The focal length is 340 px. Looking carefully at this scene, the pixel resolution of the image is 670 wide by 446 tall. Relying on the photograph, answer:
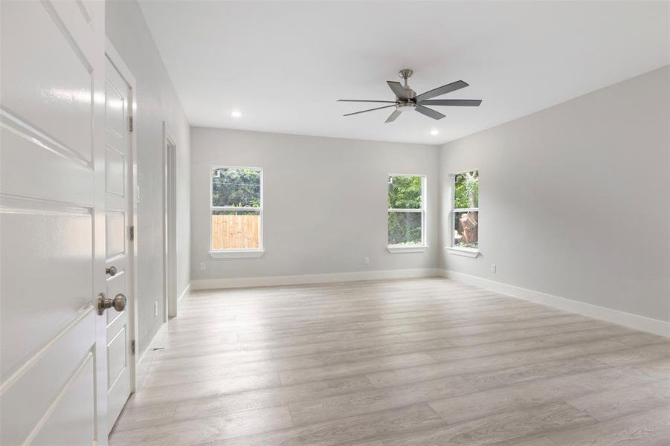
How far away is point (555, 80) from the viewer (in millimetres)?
3594

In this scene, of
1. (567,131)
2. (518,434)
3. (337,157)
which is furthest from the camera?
(337,157)

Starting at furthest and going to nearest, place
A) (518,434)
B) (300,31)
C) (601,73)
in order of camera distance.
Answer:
(601,73)
(300,31)
(518,434)

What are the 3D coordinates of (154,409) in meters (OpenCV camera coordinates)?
(-1.10, 1.13, 2.03)

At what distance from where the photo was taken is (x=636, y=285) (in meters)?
3.54

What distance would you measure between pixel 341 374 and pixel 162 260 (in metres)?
1.94

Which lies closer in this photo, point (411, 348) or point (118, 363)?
point (118, 363)

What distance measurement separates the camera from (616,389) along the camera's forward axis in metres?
2.28

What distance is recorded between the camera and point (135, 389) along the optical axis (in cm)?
221

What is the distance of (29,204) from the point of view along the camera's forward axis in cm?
55

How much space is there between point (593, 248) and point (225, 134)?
5414 mm

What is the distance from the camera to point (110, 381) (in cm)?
176

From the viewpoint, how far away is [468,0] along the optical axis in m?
2.30

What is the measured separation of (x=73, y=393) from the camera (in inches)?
29.5

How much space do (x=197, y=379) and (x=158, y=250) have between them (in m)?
1.20

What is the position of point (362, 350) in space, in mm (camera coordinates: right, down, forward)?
(241, 1119, 2939)

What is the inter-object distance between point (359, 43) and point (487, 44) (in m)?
1.09

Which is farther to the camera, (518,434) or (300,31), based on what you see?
(300,31)

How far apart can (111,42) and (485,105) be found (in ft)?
13.5

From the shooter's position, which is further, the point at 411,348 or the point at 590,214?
the point at 590,214

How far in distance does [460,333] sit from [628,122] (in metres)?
2.90

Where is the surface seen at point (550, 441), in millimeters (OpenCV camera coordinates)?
(1130, 1144, 1756)

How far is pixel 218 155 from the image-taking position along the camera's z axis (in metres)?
5.52
